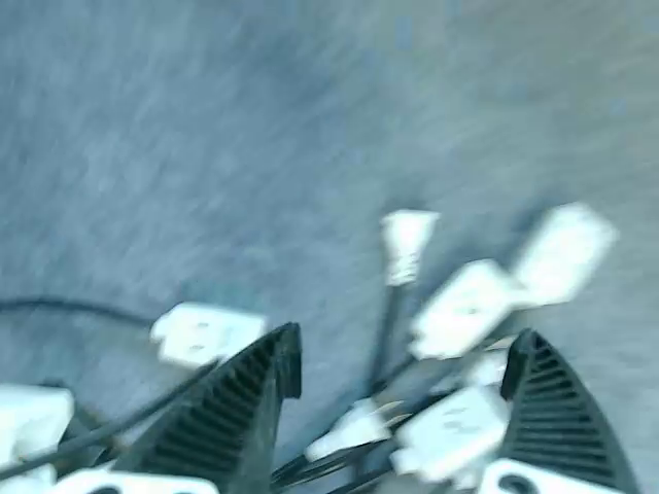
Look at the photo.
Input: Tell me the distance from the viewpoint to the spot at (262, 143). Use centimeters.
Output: 27.9cm
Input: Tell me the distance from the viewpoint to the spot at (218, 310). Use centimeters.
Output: 25.5cm
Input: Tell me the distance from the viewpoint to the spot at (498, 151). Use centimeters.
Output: 27.7cm
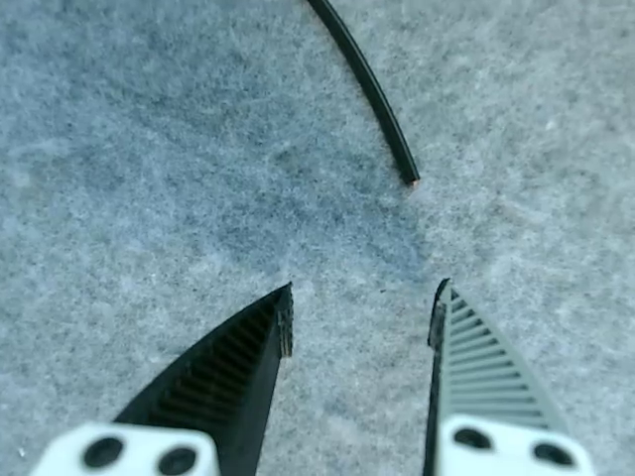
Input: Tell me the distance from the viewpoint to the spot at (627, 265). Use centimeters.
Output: 13.1cm
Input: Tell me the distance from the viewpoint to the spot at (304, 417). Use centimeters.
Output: 13.5cm
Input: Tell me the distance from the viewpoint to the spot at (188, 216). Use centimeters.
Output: 12.9cm
